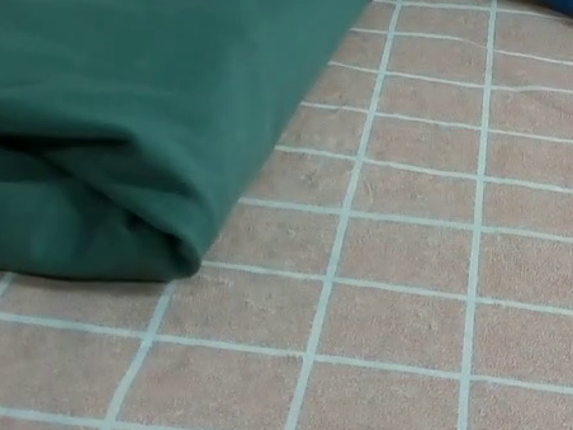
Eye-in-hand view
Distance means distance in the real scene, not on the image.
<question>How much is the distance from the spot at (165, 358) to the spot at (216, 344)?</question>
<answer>The actual distance between the spot at (165, 358) and the spot at (216, 344) is close to 16 mm.</answer>
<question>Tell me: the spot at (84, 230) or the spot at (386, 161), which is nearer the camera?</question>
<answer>Of the spot at (84, 230) and the spot at (386, 161), the one in front from the camera's view is the spot at (84, 230).</answer>
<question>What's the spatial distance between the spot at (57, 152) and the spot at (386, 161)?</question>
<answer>The straight-line distance between the spot at (57, 152) and the spot at (386, 161) is 128 mm.</answer>
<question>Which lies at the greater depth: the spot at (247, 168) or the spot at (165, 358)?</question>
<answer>Of the pair the spot at (247, 168) and the spot at (165, 358), the one farther out is the spot at (247, 168).</answer>
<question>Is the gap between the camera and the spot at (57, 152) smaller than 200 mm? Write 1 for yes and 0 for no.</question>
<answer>0</answer>
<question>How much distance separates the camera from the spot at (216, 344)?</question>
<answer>The spot at (216, 344) is at a depth of 357 mm.</answer>
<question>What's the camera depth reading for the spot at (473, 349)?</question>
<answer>The photo places the spot at (473, 349) at a depth of 358 mm.</answer>
